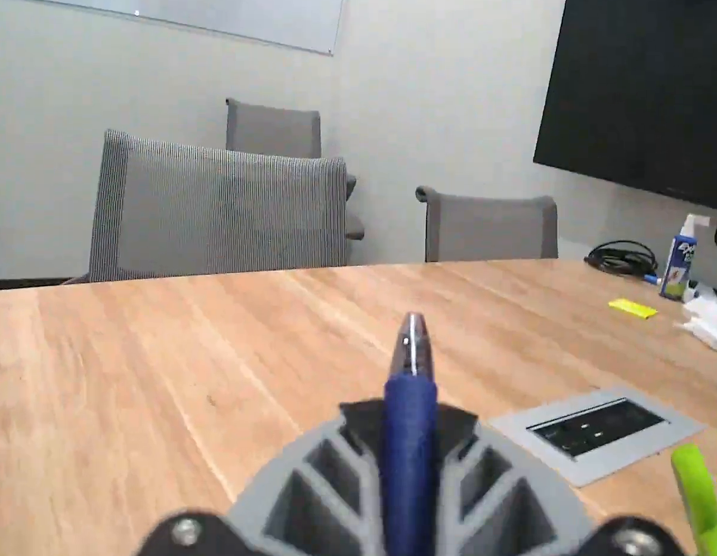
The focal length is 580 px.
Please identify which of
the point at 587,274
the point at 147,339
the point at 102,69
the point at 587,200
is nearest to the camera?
the point at 147,339

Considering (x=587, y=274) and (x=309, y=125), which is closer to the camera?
(x=587, y=274)

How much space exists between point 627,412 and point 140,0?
2.321 metres

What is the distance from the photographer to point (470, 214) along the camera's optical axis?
1269 mm

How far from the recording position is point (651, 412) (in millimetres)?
643

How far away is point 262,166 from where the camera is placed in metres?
1.086

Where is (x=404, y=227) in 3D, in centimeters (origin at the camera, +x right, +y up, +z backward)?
(18.1, 20.3, -233.0)

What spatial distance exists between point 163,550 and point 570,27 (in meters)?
1.654

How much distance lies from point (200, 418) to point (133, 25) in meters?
2.179

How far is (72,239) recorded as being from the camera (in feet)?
7.800

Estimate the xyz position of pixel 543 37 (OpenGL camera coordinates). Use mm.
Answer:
(560, 736, -1687)

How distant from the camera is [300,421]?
0.533 metres

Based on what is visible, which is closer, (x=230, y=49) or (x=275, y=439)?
(x=275, y=439)

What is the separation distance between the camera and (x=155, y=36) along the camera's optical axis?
7.491 ft

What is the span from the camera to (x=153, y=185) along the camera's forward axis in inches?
40.19

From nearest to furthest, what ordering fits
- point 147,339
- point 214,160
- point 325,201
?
point 147,339, point 214,160, point 325,201

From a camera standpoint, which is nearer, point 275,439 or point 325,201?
point 275,439

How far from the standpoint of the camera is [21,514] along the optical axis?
37.1 cm

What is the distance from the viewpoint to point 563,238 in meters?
1.672

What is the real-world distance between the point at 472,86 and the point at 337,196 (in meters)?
1.056

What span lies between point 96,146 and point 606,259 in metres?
1.960

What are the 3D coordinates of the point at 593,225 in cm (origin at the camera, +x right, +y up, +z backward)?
(66.3, 14.9, -158.4)

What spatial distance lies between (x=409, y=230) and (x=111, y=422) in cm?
188.6
